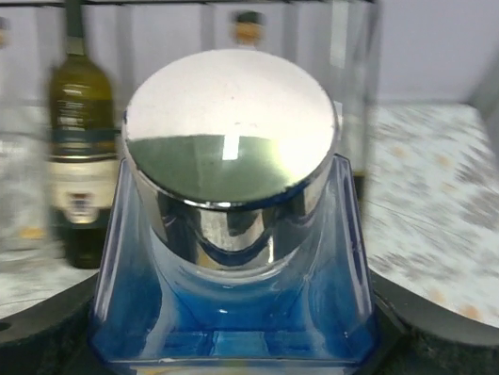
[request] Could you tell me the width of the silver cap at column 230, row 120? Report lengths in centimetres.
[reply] About 3.7 cm
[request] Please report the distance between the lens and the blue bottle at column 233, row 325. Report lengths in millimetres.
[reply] About 85 mm
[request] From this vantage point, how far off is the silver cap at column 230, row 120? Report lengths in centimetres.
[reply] About 7.3 cm
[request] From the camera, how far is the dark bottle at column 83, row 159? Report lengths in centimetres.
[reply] About 39.9 cm
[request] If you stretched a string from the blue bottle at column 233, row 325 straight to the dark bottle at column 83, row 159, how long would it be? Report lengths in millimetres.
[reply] About 355 mm
